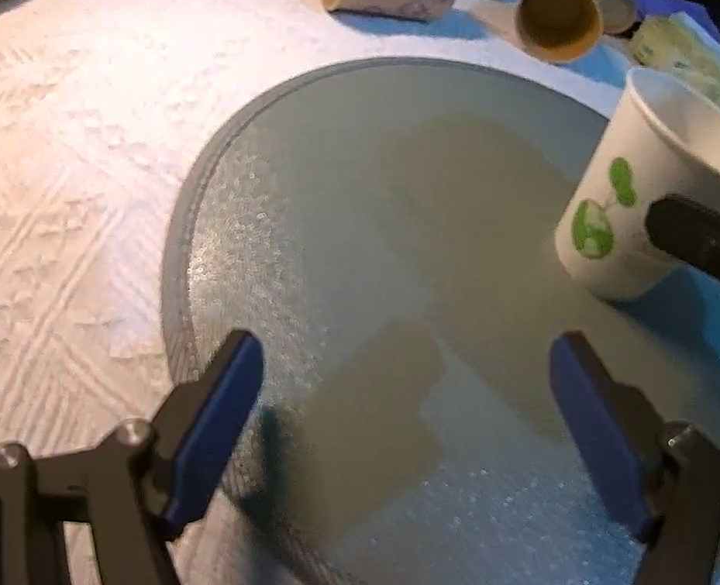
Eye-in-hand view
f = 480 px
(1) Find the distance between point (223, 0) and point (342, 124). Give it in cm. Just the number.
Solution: 15
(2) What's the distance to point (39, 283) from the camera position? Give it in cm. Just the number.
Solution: 13
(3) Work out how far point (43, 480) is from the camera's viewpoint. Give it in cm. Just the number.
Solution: 7
